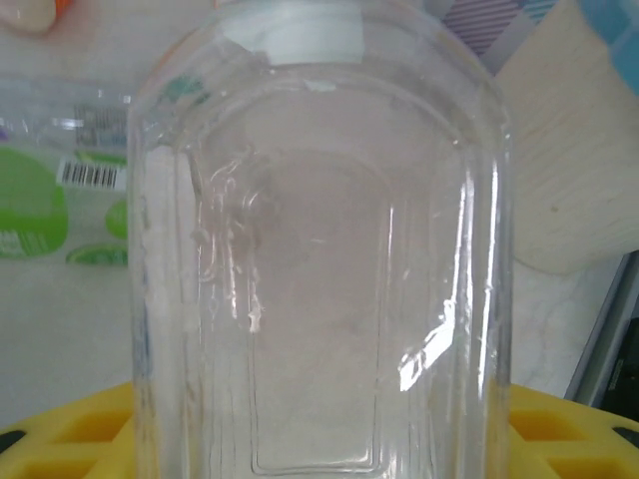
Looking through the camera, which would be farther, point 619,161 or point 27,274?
point 619,161

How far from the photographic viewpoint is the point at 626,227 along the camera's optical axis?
32.7cm

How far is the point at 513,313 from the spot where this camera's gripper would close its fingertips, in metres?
0.331

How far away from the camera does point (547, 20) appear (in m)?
0.329

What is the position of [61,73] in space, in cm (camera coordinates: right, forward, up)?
(-19.8, 30.5, 13.2)

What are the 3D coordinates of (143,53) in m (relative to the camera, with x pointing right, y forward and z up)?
(-0.152, 0.346, 0.167)

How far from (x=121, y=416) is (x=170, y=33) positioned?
393 millimetres

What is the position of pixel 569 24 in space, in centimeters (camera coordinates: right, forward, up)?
(19.6, 29.8, 16.6)

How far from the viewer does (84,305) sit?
235 millimetres

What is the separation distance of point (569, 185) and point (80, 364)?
375 millimetres

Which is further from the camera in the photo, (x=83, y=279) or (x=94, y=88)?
(x=94, y=88)

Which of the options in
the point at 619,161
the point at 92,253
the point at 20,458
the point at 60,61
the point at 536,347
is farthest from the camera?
the point at 536,347

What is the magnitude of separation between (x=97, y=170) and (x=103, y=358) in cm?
10.8

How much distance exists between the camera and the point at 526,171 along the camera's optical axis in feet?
1.123

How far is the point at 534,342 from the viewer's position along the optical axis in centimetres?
35.7

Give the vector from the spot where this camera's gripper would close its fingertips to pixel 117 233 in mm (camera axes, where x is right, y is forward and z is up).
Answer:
(-107, 119, 39)

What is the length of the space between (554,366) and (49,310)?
1.313ft

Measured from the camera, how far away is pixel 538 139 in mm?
326

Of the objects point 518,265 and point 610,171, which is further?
point 518,265

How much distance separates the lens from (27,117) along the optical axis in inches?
10.46

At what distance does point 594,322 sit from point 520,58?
276 mm

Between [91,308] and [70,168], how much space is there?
0.276 ft

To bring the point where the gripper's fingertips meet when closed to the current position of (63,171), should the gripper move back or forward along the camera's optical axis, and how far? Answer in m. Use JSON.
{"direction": "forward", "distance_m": 0.116}

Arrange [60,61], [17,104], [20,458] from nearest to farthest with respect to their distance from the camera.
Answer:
[20,458], [17,104], [60,61]

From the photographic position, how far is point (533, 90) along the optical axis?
326 mm

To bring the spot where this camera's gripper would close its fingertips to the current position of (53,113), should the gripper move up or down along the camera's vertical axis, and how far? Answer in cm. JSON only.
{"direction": "up", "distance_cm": 12.9}

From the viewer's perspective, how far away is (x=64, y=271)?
239mm
